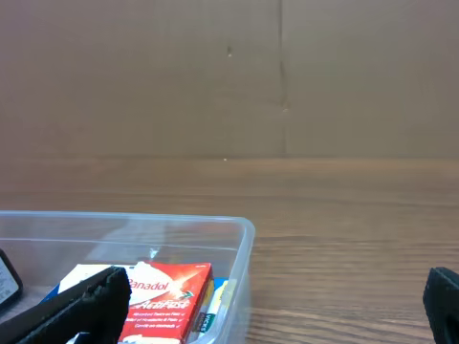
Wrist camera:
How far is it, along the gripper's heading, from the fingertips to the red box at (165,292)?
(A) 11.1 cm
(B) 17.0 cm
Answer: A
If the end effector should aim straight at the red box at (165,292), what in-plane move is needed?
(A) left: 8.6 cm and up: 12.0 cm
(B) left: 8.6 cm and down: 12.0 cm
(C) right: 8.6 cm and up: 12.0 cm
(D) right: 8.6 cm and down: 12.0 cm
Answer: B
